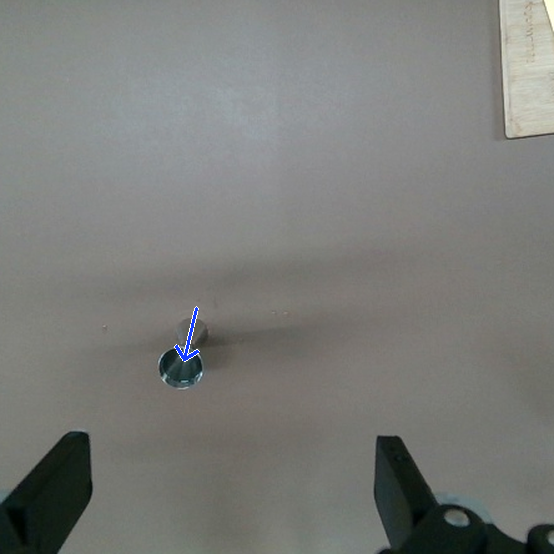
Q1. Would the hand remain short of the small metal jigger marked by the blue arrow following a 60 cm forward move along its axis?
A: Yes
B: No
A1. B

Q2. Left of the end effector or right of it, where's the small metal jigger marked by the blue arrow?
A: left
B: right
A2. A

